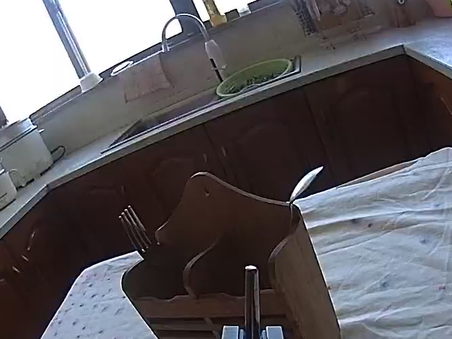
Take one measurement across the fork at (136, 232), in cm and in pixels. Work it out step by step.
Actual span ~ 5.5 cm
Edge pixels: (121, 211), (157, 261)
Span in pixels = sqrt((157 - 121)**2 + (261 - 211)**2) = 62 px
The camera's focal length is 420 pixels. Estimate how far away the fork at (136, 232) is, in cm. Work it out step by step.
Distance from the camera = focal length * actual span / span in pixels = 420 * 5.5 / 62 = 37.3 cm
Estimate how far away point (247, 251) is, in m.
0.34
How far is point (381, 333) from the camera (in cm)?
35.7
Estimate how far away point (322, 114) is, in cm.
131.1
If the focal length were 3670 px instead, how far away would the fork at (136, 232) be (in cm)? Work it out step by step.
Distance from the camera = focal length * actual span / span in pixels = 3670 * 5.5 / 62 = 325.6 cm
